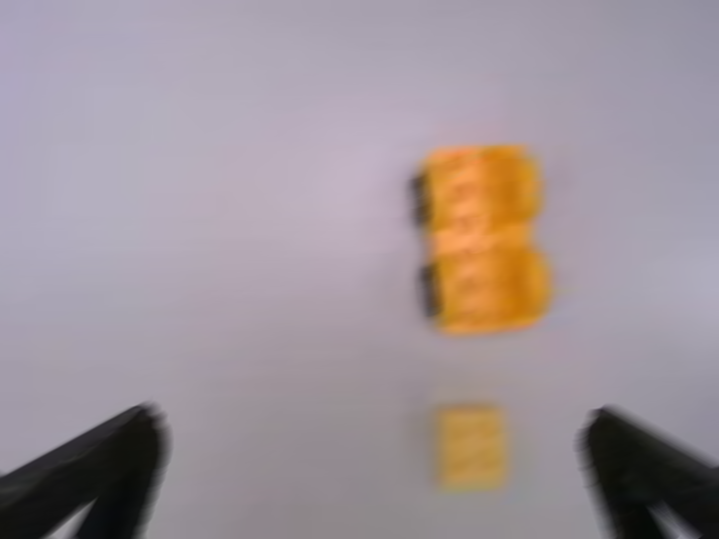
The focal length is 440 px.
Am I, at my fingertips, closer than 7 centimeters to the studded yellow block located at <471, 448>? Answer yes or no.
No.

